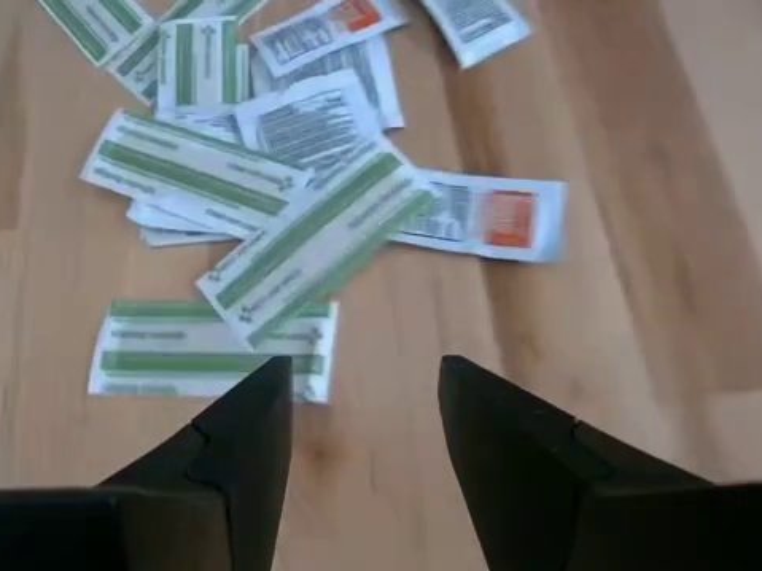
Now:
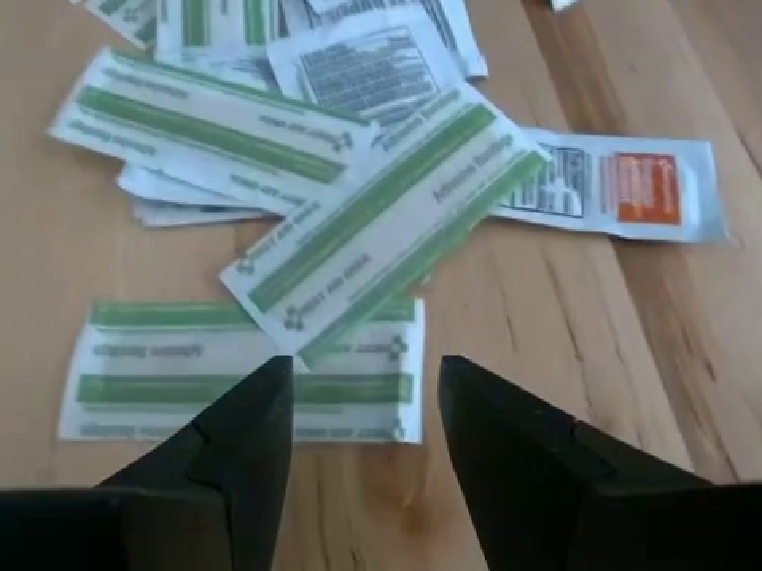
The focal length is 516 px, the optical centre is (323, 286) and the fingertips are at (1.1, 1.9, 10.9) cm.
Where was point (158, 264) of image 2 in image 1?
[155, 273]
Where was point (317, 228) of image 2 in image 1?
[264, 248]
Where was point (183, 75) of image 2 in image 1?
[175, 131]
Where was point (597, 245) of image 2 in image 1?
[468, 263]
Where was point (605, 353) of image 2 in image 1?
[464, 343]
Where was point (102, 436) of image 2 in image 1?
[116, 392]
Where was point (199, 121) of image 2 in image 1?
[185, 168]
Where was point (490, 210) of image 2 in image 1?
[390, 236]
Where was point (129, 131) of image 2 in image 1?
[136, 175]
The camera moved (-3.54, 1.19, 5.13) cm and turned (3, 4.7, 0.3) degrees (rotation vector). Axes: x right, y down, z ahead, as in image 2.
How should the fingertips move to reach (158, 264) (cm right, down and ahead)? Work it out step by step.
Match in image 1: (155, 273)
Lens distortion: small
With the camera's turn undone = (155, 273) rotated by (-3, -4.7, -0.3) degrees = (107, 301)
Disparity in x = 107 - 158 = -51 px
Pixels from centre = 107 - 323 = -216 px
Depth = (focal length * move right - pixels from centre * move ahead) / disparity = (516 * (-3.54) - (-216) * 5.13) / (-51) = (-1826.64 - (-1108.08)) / (-51) = -718.56 / (-51) = 14.1 cm
Right of the camera = (x - centre x) * depth / focal length = (158 - 323) * 14.1 / 516 = -4.5 cm
Down from the camera = (y - centre y) * depth / focal length = (264 - 286) * 14.1 / 516 = -0.6 cm
Offset = (right, down, depth) - fingertips = (-4.5, -0.6, 14.1) - (1.1, 1.9, 10.9) = (-5.6, -2.5, 3.2) cm
Between the fingers? no
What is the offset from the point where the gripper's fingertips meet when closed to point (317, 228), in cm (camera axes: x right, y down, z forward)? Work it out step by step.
Match in image 1: (264, 248)
Lens distortion: small
With the camera's turn undone = (264, 248) rotated by (-3, -4.7, -0.3) degrees = (221, 275)
Disparity in x = 221 - 317 = -96 px
Pixels from centre = 221 - 323 = -102 px
Depth = (focal length * move right - pixels from centre * move ahead) / disparity = (516 * (-3.54) - (-102) * 5.13) / (-96) = (-1826.64 - (-523.26)) / (-96) = -1303.38 / (-96) = 13.6 cm
Right of the camera = (x - centre x) * depth / focal length = (317 - 323) * 13.6 / 516 = -0.2 cm
Down from the camera = (y - centre y) * depth / focal length = (228 - 286) * 13.6 / 516 = -1.5 cm
Offset = (right, down, depth) - fingertips = (-0.2, -1.5, 13.6) - (1.1, 1.9, 10.9) = (-1.3, -3.4, 2.7) cm
Between the fingers? no
